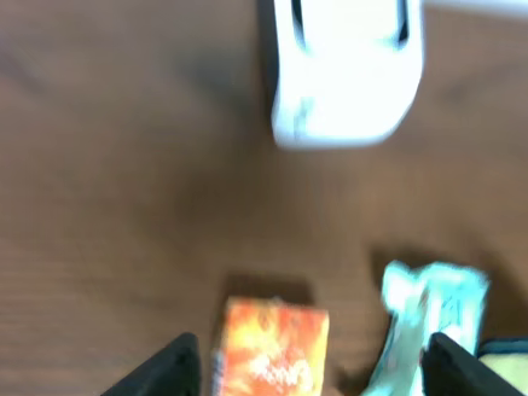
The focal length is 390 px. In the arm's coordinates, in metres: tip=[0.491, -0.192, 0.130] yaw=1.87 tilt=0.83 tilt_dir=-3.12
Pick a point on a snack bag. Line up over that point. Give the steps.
Snack bag: at (272, 354)
Spot straight below the gripper: (243, 353)
Gap right in the image ≈ 0.014 m
Gap up in the image ≈ 0.000 m
Image right, in the arm's axes = (cos(yaw), sin(yaw)) = (cos(1.87), sin(1.87)) = (-0.295, 0.956)
Image up, in the arm's axes = (-sin(yaw), cos(yaw)) = (-0.956, -0.295)
Move = gap right · image right + gap up · image up = 0.014 · (-0.295, 0.956) + 0.000 · (-0.956, -0.295) = (-0.004, 0.013) m
Goal = tip + move = (0.491, -0.192) + (-0.004, 0.013) = (0.487, -0.179) m
Length of the move = √((-0.004)² + 0.013²) = 0.014 m
Already lined up (within 0.02 m)? 0.014 < 0.02, so yes
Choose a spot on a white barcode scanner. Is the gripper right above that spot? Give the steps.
White barcode scanner: at (342, 46)
Spot straight below the gripper: (243, 353)
Gap right in the image ≈ 0.037 m
Gap up in the image ≈ 0.156 m
Image right, in the arm's axes = (cos(yaw), sin(yaw)) = (cos(1.87), sin(1.87)) = (-0.295, 0.956)
Image up, in the arm's axes = (-sin(yaw), cos(yaw)) = (-0.956, -0.295)
Move = gap right · image right + gap up · image up = 0.037 · (-0.295, 0.956) + 0.156 · (-0.956, -0.295) = (-0.160, -0.011) m
Goal = tip + move = (0.491, -0.192) + (-0.160, -0.011) = (0.331, -0.203) m
Length of the move = √((-0.160)² + (-0.011)²) = 0.160 m
Lined up (within 0.02 m)? 0.160 ≥ 0.02, so no
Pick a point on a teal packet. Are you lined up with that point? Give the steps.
Teal packet: at (433, 296)
Spot straight below the gripper: (243, 353)
Gap right in the image ≈ 0.102 m
Gap up in the image ≈ 0.031 m
Image right, in the arm's axes = (cos(yaw), sin(yaw)) = (cos(1.87), sin(1.87)) = (-0.295, 0.956)
Image up, in the arm's axes = (-sin(yaw), cos(yaw)) = (-0.956, -0.295)
Move = gap right · image right + gap up · image up = 0.102 · (-0.295, 0.956) + 0.031 · (-0.956, -0.295) = (-0.060, 0.088) m
Goal = tip + move = (0.491, -0.192) + (-0.060, 0.088) = (0.431, -0.104) m
Length of the move = √((-0.060)² + 0.088²) = 0.107 m
Lined up (within 0.02 m)? 0.107 ≥ 0.02, so no
